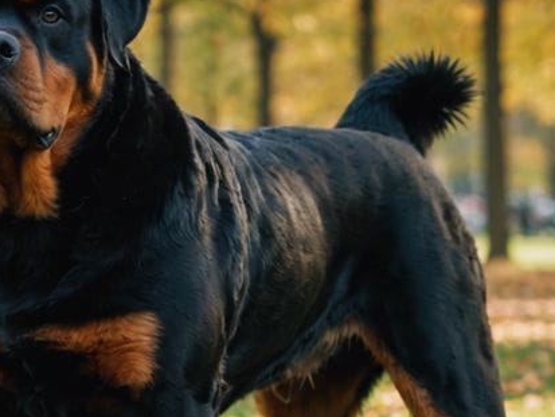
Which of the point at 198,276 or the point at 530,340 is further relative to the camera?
the point at 530,340

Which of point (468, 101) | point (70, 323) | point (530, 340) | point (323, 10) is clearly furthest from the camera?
point (323, 10)

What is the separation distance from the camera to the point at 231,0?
1092 inches

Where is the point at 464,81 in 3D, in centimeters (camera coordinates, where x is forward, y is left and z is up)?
(577, -78, 53)

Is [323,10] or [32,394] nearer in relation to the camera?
[32,394]

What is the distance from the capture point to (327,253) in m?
4.77

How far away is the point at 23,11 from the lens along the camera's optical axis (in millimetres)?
3970

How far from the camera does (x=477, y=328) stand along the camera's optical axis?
16.5ft

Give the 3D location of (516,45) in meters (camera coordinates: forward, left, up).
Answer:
(30.20, -5.22, 3.56)

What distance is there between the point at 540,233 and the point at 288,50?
25538 mm

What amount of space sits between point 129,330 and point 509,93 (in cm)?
2978

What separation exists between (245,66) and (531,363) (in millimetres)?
26469

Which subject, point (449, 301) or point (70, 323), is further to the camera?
point (449, 301)

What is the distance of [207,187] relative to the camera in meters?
4.21

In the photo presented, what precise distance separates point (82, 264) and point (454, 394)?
1.59m

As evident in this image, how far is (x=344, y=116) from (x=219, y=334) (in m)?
2.06

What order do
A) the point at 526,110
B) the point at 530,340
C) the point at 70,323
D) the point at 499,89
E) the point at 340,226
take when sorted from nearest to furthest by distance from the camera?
1. the point at 70,323
2. the point at 340,226
3. the point at 530,340
4. the point at 499,89
5. the point at 526,110

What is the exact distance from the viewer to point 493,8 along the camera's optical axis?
25.2 metres

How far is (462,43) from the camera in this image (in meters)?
30.8

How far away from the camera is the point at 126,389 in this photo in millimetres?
3826

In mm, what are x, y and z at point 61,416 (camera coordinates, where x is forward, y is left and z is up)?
(3904, 624, -599)

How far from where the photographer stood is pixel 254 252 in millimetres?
4404

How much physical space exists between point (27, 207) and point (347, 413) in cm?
181
